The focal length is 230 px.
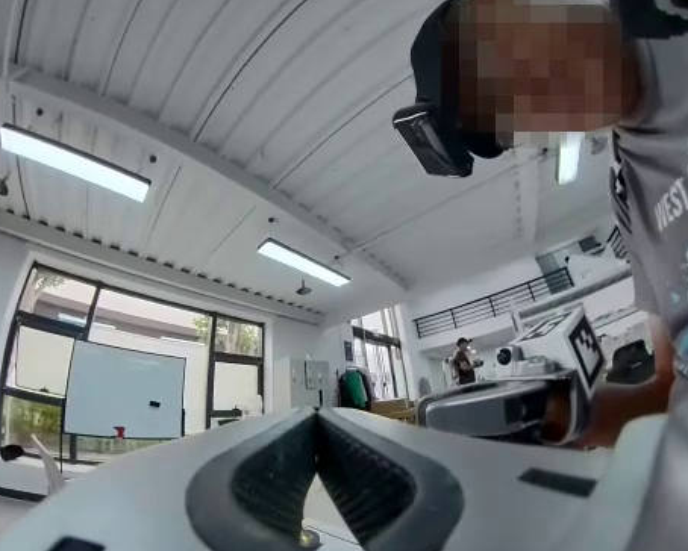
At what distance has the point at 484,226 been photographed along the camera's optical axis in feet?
8.90

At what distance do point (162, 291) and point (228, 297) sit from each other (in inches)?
36.86

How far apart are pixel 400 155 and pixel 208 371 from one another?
3.46m

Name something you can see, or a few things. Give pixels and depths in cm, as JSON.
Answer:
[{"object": "white rectangular whiteboard", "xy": [121, 388], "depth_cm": 141.2}]

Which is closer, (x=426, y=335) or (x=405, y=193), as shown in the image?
(x=405, y=193)

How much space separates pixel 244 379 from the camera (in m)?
3.12

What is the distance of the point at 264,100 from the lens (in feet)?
4.04

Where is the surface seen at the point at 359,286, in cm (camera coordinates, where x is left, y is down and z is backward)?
(-26.6, 18.7, -381.4)

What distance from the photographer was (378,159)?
1778 mm

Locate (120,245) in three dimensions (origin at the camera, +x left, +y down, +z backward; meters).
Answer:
(2.599, -0.426, -1.956)

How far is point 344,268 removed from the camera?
317.4 centimetres

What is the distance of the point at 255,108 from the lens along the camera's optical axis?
125.5 centimetres

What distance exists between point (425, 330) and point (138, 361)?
9077mm

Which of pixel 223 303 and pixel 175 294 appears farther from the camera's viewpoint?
pixel 223 303

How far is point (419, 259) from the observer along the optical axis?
10.646 ft

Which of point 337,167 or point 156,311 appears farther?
point 156,311

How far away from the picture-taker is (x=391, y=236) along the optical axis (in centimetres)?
270.4

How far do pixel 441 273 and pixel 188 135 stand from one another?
3.60 m
